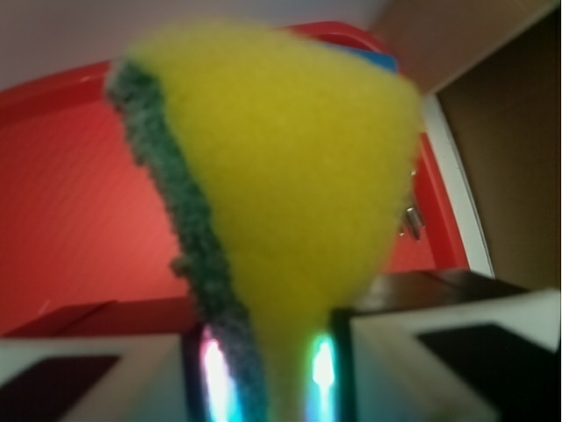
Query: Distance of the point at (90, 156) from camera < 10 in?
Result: Yes
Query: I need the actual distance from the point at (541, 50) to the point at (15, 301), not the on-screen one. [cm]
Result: 38.2 cm
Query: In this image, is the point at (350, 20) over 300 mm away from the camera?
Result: No
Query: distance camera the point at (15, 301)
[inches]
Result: 7.1 in
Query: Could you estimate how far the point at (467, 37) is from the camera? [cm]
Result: 17.3 cm
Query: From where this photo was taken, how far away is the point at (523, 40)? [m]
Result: 0.165 m
